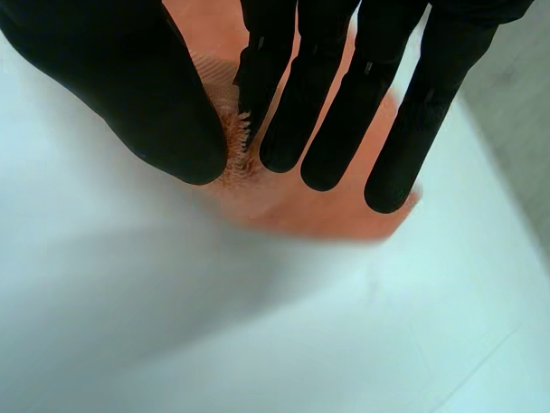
Along the camera's viewing axis, the spot at pixel column 232, row 259 is 231 mm out.
The distance between the lens and the spot at pixel column 231, row 369 is 205 mm.
The image puts the spot at pixel column 28, row 374 at a depth of 156 mm.
Measured from the camera, the farther of the spot at pixel column 276, row 405 and the spot at pixel column 438, row 119 is the spot at pixel column 276, row 405.
Of the pair the spot at pixel column 150, row 179 and the spot at pixel column 135, row 332, the one farther out is the spot at pixel column 150, row 179.
